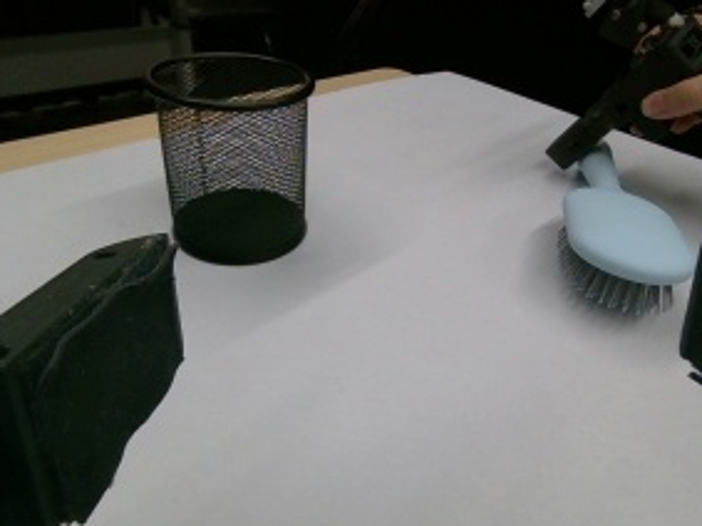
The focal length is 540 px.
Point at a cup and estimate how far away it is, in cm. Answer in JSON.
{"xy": [234, 150], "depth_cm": 27.6}
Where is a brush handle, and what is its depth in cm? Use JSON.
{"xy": [596, 164], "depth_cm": 44.0}
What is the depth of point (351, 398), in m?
0.25
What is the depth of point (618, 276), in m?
0.31
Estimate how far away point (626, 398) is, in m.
0.27
